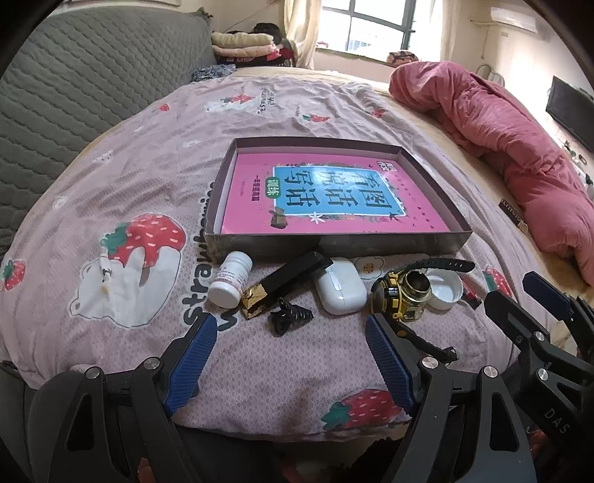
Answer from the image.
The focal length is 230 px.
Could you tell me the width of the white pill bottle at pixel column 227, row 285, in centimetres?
2.5
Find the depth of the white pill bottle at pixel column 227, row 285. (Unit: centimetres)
17.2
